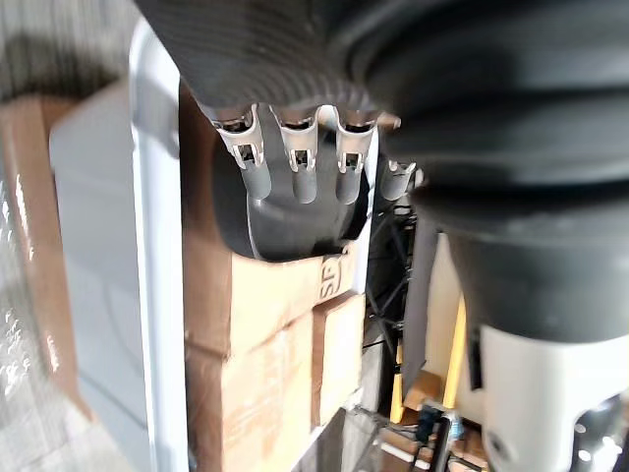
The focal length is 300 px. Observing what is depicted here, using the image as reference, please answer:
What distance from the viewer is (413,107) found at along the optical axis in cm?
5.8

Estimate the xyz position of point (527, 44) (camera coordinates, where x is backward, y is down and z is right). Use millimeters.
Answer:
(-44, -30, 30)

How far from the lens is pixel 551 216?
4.7cm

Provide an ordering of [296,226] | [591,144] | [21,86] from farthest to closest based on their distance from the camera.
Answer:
1. [21,86]
2. [296,226]
3. [591,144]

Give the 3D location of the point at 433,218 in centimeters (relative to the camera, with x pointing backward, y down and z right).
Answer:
(-6.3, -0.6, 2.4)

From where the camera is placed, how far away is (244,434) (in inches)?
12.62

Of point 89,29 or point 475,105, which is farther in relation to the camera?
point 89,29

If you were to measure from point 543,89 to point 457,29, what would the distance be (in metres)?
0.02

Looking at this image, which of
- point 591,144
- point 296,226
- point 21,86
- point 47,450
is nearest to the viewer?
point 591,144

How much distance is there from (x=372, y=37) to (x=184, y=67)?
5.1 centimetres

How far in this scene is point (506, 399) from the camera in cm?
6.3

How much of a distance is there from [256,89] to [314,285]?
0.32 m

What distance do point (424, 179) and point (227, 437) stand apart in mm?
331

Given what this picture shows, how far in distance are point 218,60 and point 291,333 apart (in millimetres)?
333

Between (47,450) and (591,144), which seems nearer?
(591,144)

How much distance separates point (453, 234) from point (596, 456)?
0.231ft

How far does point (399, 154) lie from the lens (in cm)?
6.4

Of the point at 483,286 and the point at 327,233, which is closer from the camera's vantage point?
the point at 483,286

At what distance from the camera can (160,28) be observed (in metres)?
0.07

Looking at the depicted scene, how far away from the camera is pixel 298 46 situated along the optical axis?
6.3 centimetres

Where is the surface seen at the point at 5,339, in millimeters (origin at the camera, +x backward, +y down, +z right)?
(-511, 161, -557)

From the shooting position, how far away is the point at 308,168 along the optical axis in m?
0.16

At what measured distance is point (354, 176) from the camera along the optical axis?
0.539 feet
